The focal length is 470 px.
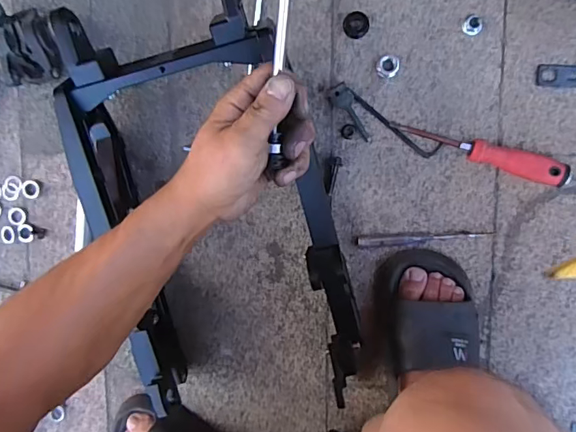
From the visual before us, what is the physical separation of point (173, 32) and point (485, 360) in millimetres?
564

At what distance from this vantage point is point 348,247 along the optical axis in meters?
0.595

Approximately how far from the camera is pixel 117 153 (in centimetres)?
57.7

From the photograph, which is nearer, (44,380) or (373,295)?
(44,380)

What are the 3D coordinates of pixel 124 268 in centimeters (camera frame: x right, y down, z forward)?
(-11.1, 3.6, 32.5)

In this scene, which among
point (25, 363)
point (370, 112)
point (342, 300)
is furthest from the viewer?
point (370, 112)

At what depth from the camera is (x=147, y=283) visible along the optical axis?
349mm

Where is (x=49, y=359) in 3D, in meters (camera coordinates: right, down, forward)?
(-0.154, 0.093, 0.310)

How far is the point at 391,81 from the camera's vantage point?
1.865 ft

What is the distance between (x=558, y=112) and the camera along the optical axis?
55.5cm

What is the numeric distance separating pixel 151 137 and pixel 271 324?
28.4 centimetres

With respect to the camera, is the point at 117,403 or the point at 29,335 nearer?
the point at 29,335

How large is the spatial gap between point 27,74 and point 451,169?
1.714ft

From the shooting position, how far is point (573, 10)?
0.540 metres

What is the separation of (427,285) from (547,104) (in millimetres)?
256

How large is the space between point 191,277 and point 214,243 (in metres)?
0.056

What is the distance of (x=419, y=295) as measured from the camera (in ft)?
1.828

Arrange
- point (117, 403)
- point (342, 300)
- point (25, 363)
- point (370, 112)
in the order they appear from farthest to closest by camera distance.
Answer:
point (117, 403) → point (370, 112) → point (342, 300) → point (25, 363)

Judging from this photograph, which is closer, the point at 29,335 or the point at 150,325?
the point at 29,335

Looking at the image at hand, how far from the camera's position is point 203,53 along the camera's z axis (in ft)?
1.595

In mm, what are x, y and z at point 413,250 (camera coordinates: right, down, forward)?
(156, 43, 588)

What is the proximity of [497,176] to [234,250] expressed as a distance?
0.337 m

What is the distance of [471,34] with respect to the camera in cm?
55.3
